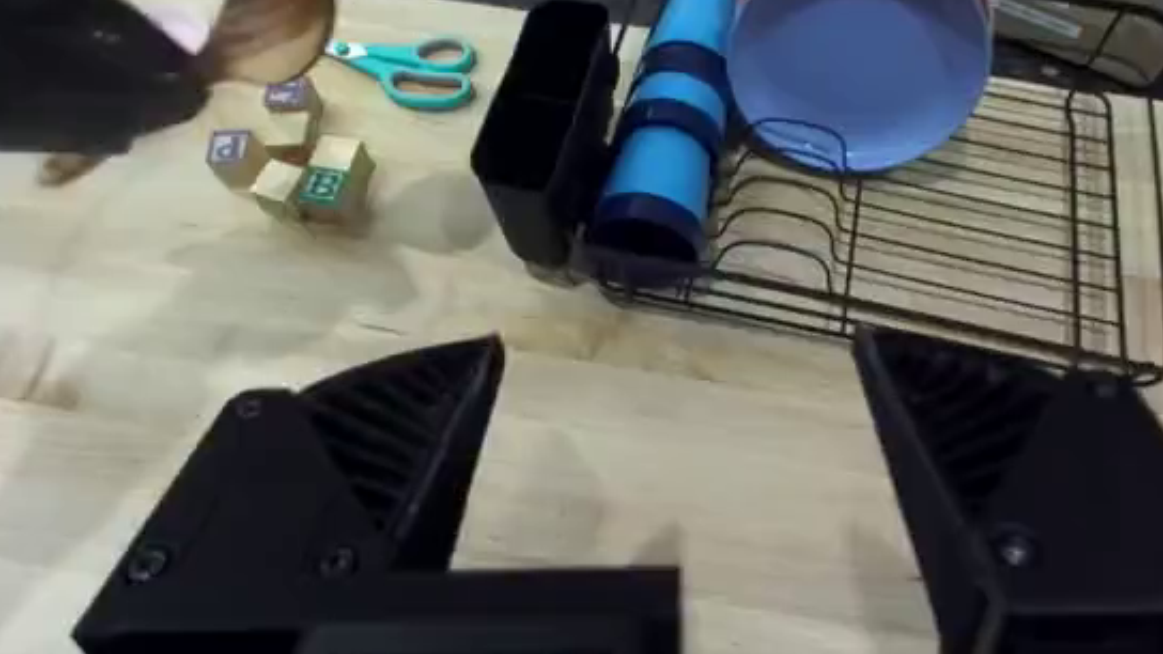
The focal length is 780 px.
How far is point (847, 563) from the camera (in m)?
0.480
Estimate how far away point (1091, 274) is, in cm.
57.9
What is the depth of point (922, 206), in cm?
60.5
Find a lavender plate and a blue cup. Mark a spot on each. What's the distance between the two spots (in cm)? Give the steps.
Lavender plate: pixel (862, 41), depth ≈ 53.9 cm
Blue cup: pixel (670, 95), depth ≈ 53.1 cm
Difference across the image ≈ 13.8 cm
Depth difference = 53.9 - 53.1 = 0.8 cm
Distance = sqrt(difference across the image^2 + depth difference^2) = sqrt(13.8^2 + 0.8^2) = 13.8 cm
